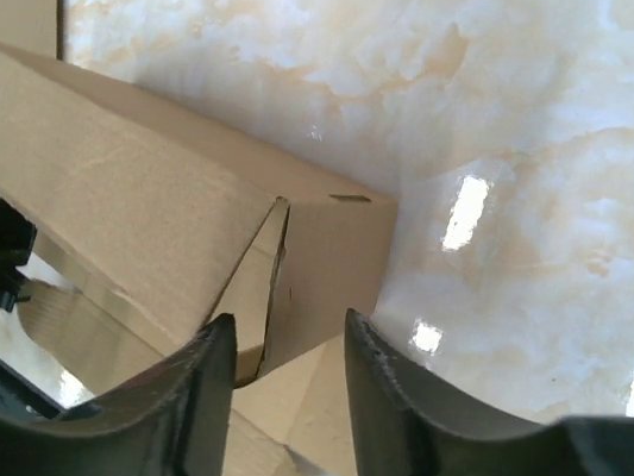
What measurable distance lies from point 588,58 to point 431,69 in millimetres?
55

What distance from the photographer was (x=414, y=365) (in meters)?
0.100

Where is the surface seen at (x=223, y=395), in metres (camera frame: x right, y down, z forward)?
(-0.023, 0.039, 0.113)

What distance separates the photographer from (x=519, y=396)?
0.186m

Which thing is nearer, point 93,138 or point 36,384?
point 93,138

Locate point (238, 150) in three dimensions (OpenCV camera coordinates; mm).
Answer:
(-30, -33, 177)

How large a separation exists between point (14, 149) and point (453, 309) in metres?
0.187

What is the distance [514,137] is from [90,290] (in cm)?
26.7

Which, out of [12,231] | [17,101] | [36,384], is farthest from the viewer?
[36,384]

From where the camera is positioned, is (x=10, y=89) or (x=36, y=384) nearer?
(x=10, y=89)

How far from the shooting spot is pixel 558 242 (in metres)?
0.176

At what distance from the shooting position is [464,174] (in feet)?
0.625

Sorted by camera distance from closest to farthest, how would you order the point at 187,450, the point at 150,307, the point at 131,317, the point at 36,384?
the point at 187,450, the point at 150,307, the point at 131,317, the point at 36,384

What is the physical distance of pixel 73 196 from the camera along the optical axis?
0.161 metres

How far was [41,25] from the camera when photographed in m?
0.299

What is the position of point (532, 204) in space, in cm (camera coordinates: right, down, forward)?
(8.2, -1.3, 18.0)

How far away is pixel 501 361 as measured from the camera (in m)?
0.188

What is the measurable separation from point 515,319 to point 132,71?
0.244 meters

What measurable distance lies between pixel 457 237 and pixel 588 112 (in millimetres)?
64

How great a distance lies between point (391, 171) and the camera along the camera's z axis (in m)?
0.205

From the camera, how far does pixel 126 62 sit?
27.5 cm

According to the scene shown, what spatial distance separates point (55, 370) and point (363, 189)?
0.915ft
